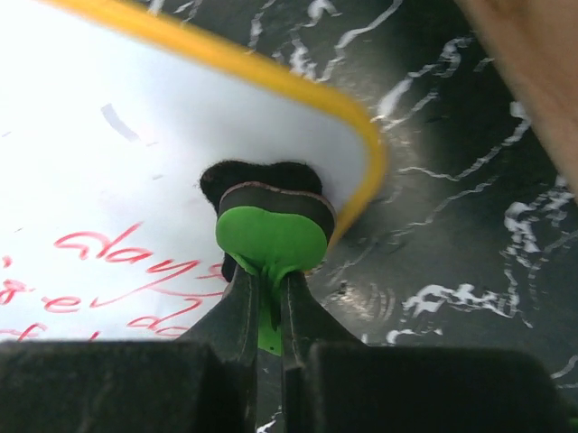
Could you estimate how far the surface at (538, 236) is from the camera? The surface at (538, 236) sits about 232 mm away.
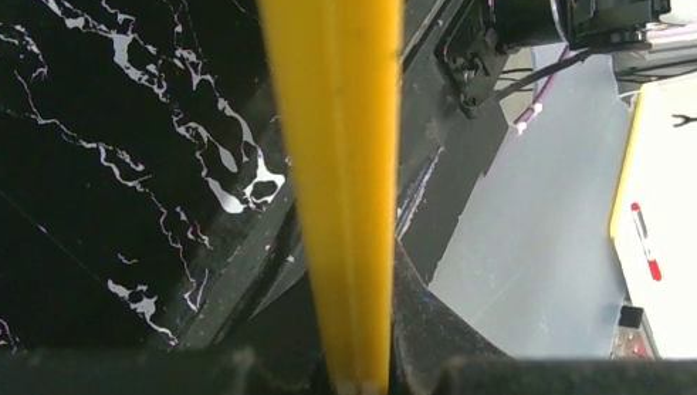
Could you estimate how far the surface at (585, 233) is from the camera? The surface at (585, 233) sits about 686 mm away.
